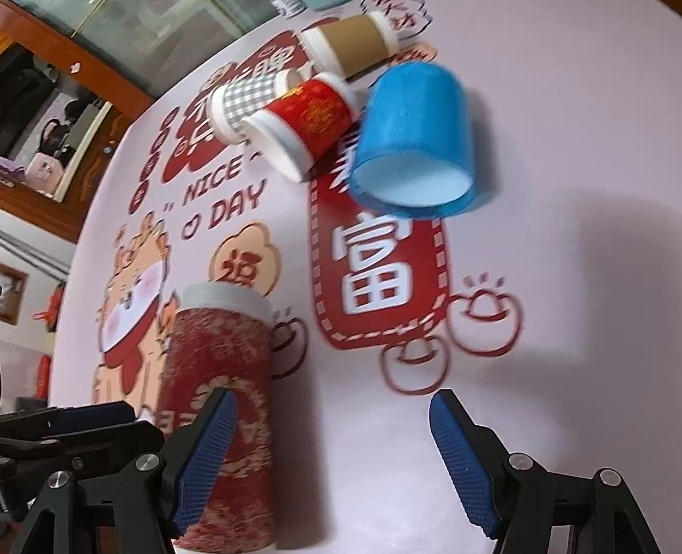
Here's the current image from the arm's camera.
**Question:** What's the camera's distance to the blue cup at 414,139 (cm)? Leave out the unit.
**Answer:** 16.1

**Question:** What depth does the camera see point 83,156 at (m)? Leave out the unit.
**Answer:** 1.260

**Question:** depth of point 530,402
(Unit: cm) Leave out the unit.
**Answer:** 14.4

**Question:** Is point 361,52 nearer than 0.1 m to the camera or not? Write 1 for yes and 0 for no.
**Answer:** 0

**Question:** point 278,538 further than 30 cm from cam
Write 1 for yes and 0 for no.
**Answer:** 0

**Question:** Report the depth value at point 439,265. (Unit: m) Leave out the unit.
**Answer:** 0.196

